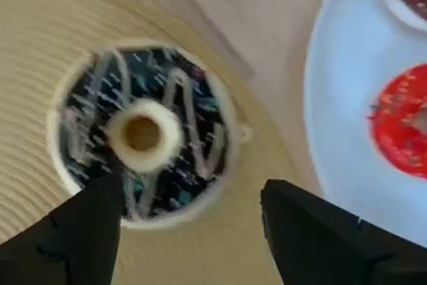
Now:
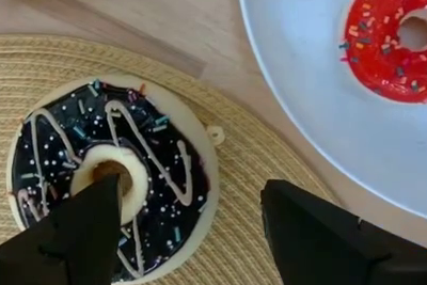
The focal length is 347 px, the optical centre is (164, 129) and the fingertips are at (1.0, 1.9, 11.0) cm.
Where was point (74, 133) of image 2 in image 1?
[136, 82]
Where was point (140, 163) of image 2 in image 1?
[178, 128]
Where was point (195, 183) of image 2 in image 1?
[218, 163]
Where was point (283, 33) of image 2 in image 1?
[332, 78]
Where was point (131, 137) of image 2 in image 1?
[181, 105]
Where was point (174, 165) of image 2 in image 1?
[206, 142]
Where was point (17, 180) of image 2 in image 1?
[68, 97]
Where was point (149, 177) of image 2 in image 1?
[184, 144]
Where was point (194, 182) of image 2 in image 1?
[217, 162]
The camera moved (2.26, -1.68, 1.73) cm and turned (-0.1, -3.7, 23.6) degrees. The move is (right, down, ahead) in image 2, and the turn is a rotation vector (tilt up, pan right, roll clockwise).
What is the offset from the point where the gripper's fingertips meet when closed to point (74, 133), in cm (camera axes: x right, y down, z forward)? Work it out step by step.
In image 1: (136, 82)
Lens distortion: small
With the camera's turn undone = (136, 82) rotated by (0.1, 3.7, -23.6) degrees = (141, 92)
Parallax in x = 141 - 74 = 67 px
Pixels from centre = 141 - 164 = -23 px
Depth = (focal length * move right - pixels from centre * move ahead) / parallax = (347 * 2.26 - (-23) * 1.73) / 67 = (784.22 - (-39.79)) / 67 = 824.01 / 67 = 12.3 cm
Right of the camera = (x - centre x) * depth / focal length = (74 - 164) * 12.3 / 347 = -3.2 cm
Down from the camera = (y - centre y) * depth / focal length = (133 - 129) * 12.3 / 347 = 0.1 cm
Offset = (right, down, depth) - fingertips = (-3.2, 0.1, 12.3) - (1.0, 1.9, 11.0) = (-4.2, -1.8, 1.3) cm
Would closing now pinch that exact spot? no
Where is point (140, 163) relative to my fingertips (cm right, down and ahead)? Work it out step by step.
In image 1: (178, 128)
Lens distortion: small
With the camera's turn undone = (178, 128) rotated by (0.1, 3.7, -23.6) degrees = (198, 117)
Parallax in x = 198 - 140 = 58 px
Pixels from centre = 198 - 164 = 34 px
Depth = (focal length * move right - pixels from centre * move ahead) / parallax = (347 * 2.26 - 34 * 1.73) / 58 = (784.22 - 58.82) / 58 = 725.4 / 58 = 12.5 cm
Right of the camera = (x - centre x) * depth / focal length = (140 - 164) * 12.5 / 347 = -0.9 cm
Down from the camera = (y - centre y) * depth / focal length = (163 - 129) * 12.5 / 347 = 1.2 cm
Offset = (right, down, depth) - fingertips = (-0.9, 1.2, 12.5) - (1.0, 1.9, 11.0) = (-1.9, -0.7, 1.5) cm
Would closing now pinch that exact spot? no
